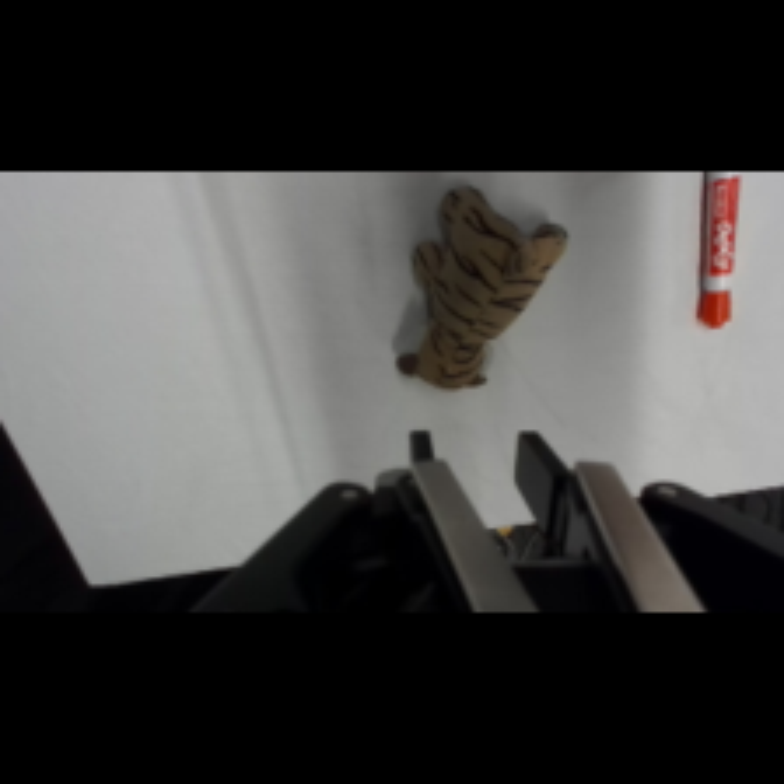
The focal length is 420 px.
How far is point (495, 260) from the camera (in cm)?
30.2
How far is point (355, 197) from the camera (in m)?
0.32
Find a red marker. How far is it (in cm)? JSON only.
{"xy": [722, 190], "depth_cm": 29.7}
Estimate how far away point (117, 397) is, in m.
0.37
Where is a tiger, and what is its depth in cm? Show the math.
Location: (484, 274)
Edge pixels: (418, 376), (507, 221)
Apparent span = √((507 − 418)² + (376 − 221)²) = 179 px
Real span ≈ 13.4 cm
Distance = focal length × real span ÷ apparent span = 420 × 13.4 ÷ 179 = 31.4 cm
